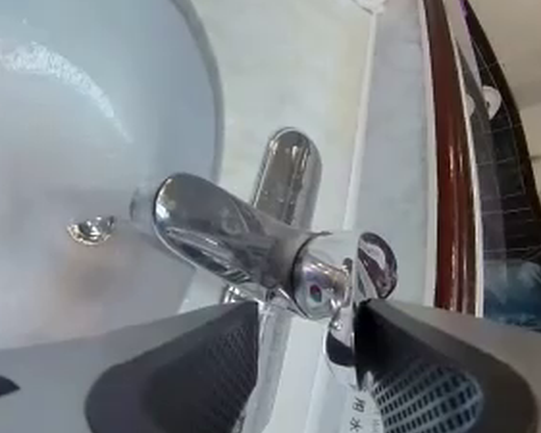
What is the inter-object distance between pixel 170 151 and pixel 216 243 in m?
0.19

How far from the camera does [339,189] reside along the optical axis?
0.31 metres

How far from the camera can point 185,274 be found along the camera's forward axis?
216 mm

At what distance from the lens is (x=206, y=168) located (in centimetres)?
24.5

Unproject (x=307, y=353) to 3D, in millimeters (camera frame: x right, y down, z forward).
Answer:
(30, 124, 259)

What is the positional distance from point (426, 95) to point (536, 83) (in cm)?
167.5

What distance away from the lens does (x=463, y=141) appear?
0.23m

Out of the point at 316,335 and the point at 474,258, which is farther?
the point at 316,335

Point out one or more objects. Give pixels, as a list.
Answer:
- faucet handle (347, 272)

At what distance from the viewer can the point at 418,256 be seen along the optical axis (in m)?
0.23

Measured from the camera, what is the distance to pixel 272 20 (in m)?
0.28

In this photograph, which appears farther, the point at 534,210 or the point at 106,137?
the point at 534,210

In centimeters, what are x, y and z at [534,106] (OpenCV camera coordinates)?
(162.8, -60.3, 127.3)

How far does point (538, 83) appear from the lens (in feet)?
3.68

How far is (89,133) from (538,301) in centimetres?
93.0

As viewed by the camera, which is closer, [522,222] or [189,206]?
[189,206]

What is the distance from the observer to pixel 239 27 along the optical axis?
0.25 meters

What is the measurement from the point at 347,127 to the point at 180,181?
27.5 centimetres
